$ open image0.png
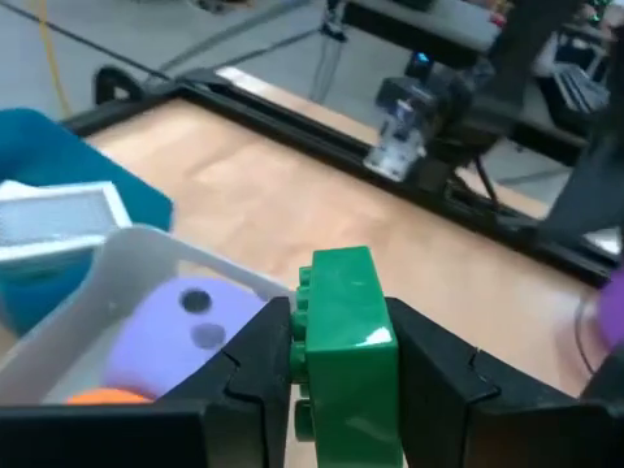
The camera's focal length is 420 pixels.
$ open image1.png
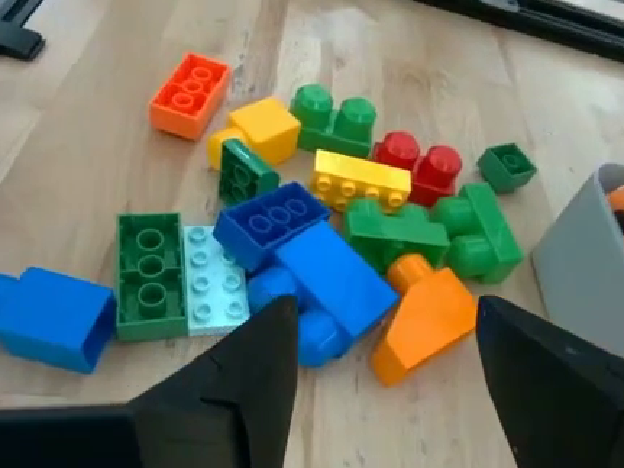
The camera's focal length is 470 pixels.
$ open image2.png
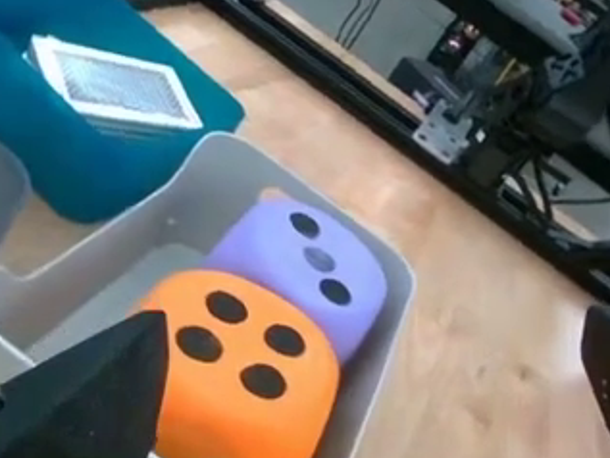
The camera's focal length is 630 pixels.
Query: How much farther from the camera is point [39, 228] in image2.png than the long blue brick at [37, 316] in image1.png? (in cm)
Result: 13.1
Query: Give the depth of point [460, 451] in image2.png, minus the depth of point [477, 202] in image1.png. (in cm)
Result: 7.4
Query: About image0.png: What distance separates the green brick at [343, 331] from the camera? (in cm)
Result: 8.5
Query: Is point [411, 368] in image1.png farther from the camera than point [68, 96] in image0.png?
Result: No
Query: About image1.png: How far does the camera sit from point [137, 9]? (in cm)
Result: 39.5
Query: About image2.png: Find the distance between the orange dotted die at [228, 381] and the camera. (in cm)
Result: 21.0
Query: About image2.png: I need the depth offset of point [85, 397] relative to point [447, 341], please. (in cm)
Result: -38.2
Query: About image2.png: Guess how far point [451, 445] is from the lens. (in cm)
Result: 37.9
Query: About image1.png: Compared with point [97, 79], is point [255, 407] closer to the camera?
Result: Yes
